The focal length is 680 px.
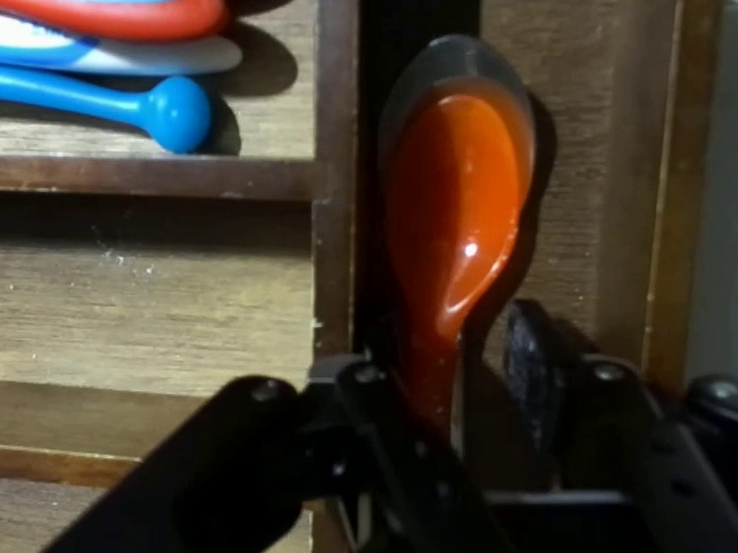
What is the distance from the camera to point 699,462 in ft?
0.32

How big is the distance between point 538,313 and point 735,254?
68 millimetres

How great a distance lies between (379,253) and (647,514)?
0.333 feet

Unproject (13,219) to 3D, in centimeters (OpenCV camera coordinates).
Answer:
(-10.5, -1.7, 19.6)

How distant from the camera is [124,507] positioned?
9.0cm

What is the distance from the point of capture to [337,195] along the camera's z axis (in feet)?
0.47

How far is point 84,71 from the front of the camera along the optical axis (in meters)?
0.18

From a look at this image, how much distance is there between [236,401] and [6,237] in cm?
12.3

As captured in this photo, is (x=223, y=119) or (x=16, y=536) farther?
(x=16, y=536)

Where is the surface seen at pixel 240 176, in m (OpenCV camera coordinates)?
(-0.028, -0.022, 0.145)

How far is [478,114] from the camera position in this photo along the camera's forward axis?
16.7cm

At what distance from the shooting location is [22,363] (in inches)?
8.04

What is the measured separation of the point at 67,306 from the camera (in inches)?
7.86

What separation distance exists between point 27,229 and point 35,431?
0.200ft

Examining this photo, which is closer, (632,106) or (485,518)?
(485,518)

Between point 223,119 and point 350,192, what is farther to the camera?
point 223,119

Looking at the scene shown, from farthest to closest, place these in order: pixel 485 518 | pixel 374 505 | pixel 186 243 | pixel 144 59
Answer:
pixel 186 243 → pixel 144 59 → pixel 374 505 → pixel 485 518

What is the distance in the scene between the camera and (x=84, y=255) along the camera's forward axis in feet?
0.64

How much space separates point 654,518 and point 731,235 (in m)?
0.13

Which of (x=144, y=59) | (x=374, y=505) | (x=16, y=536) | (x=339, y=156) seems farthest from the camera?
(x=16, y=536)

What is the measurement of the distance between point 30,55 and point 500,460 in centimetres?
16.9

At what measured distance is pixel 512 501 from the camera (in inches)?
3.83

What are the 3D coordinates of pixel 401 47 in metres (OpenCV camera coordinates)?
(0.008, -0.060, 0.179)
